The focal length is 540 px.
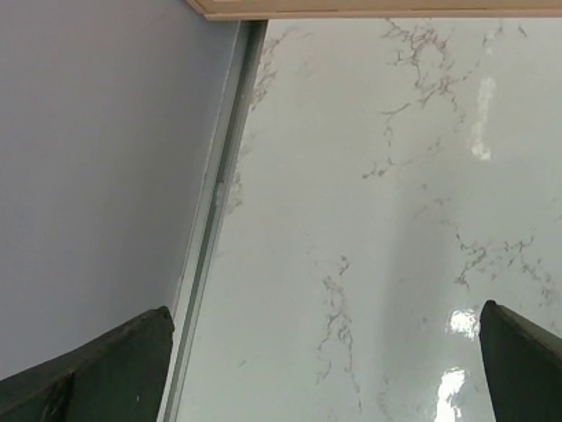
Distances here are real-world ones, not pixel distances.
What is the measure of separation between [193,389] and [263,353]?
5.6 cm

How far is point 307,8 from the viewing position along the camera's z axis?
0.358m

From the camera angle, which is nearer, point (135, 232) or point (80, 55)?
point (80, 55)

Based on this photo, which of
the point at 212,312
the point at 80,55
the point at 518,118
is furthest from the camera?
the point at 212,312

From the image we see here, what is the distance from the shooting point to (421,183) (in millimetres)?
313

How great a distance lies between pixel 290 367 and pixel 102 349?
0.228 meters

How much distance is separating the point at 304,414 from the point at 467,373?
0.100m

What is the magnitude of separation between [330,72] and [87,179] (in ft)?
0.539

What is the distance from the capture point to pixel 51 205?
31.2 centimetres

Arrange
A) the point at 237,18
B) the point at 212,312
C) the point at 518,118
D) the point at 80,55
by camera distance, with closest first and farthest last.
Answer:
the point at 518,118 < the point at 80,55 < the point at 212,312 < the point at 237,18

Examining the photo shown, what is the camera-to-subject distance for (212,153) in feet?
1.417

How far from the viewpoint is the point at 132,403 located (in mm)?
119

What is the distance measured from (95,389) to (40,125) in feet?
0.762

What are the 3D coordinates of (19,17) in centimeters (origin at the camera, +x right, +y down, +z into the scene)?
(-12.8, -9.5, 28.4)

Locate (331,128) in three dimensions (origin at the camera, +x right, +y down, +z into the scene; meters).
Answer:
(0.033, -0.052, 0.345)

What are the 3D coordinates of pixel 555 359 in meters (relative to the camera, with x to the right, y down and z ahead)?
(0.052, 0.028, 0.096)

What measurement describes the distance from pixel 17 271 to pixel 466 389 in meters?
0.250

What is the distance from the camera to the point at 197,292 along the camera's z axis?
1.216 ft

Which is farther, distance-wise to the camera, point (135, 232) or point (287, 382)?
point (135, 232)

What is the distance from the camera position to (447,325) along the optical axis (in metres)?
0.290

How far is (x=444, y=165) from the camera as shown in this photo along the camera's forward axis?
0.309 m

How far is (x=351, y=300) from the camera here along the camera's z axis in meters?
0.317

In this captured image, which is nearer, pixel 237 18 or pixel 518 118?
pixel 518 118
